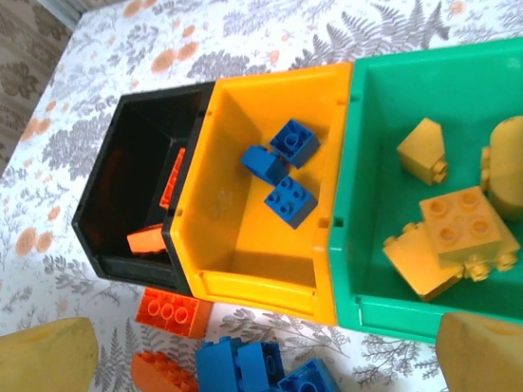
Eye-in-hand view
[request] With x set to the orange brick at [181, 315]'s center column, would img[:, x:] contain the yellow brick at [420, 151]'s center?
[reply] yes
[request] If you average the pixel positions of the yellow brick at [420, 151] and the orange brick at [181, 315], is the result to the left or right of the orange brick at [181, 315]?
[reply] right
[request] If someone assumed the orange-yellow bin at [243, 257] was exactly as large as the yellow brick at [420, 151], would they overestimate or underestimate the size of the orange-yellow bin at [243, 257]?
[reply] underestimate
